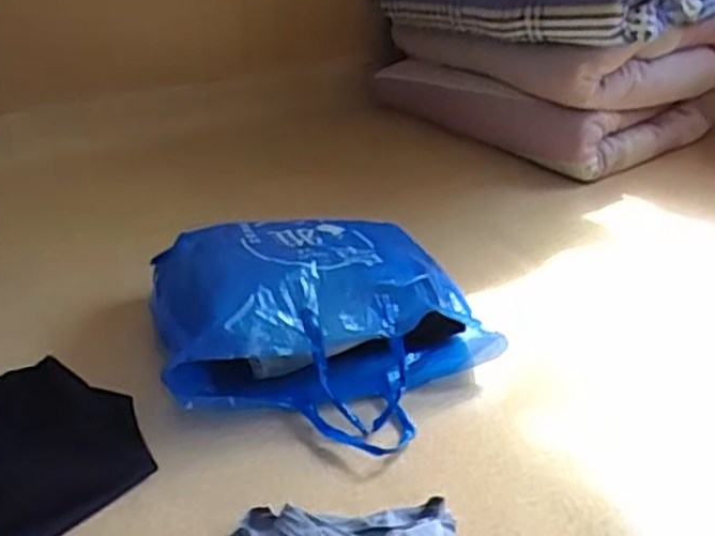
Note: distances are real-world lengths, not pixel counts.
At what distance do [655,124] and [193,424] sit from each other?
1.186 metres

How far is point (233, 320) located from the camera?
86.8 centimetres

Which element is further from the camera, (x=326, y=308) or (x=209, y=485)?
(x=326, y=308)

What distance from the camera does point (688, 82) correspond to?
1.596 metres

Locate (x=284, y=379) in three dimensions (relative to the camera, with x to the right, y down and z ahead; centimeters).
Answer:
(-9.5, 14.4, 98.1)

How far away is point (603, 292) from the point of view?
114.9 centimetres

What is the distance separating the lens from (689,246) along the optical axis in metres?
1.255

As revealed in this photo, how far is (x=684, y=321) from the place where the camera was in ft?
3.641

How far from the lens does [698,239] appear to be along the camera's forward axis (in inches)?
50.62

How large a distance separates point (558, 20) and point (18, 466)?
1.171 m

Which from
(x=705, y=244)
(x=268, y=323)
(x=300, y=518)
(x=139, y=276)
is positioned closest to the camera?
(x=300, y=518)

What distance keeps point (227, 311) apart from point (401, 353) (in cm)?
25.8

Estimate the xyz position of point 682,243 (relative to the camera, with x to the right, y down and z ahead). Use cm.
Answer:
(53.0, -4.1, 125.8)

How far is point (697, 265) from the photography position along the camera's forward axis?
1217 millimetres

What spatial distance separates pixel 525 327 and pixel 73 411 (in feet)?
2.002

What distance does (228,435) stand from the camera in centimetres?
88.9

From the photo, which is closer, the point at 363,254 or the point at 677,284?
the point at 363,254

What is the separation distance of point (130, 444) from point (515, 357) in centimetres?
51.0

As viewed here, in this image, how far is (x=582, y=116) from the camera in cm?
150.2

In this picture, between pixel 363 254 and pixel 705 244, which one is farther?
pixel 705 244

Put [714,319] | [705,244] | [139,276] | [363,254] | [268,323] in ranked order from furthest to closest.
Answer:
[139,276] → [705,244] → [714,319] → [363,254] → [268,323]

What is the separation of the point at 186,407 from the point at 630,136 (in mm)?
1115

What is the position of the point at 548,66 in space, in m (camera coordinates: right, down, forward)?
(0.365, -0.386, 1.456)
